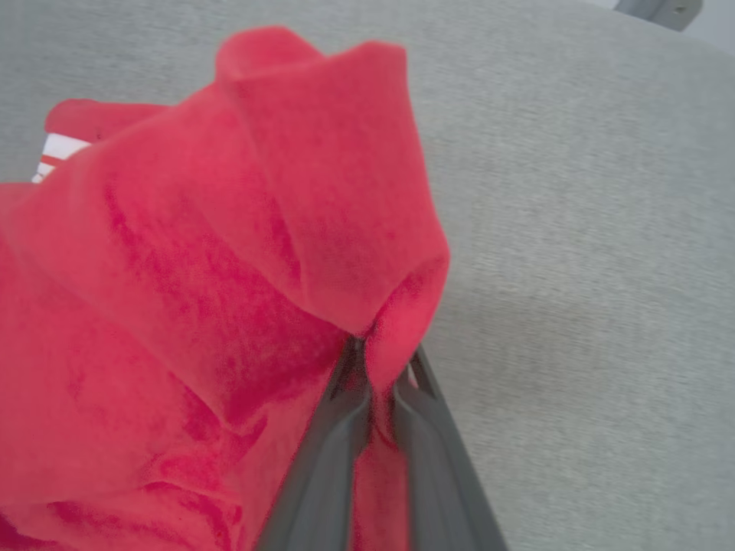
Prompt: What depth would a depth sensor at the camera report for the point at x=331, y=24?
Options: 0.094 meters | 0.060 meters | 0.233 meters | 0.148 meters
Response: 0.233 meters

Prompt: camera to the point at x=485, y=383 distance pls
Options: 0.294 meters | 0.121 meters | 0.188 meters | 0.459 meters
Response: 0.188 meters

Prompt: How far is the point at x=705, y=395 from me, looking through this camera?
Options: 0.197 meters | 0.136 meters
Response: 0.197 meters

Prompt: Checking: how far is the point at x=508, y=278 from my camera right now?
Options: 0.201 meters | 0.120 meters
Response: 0.201 meters

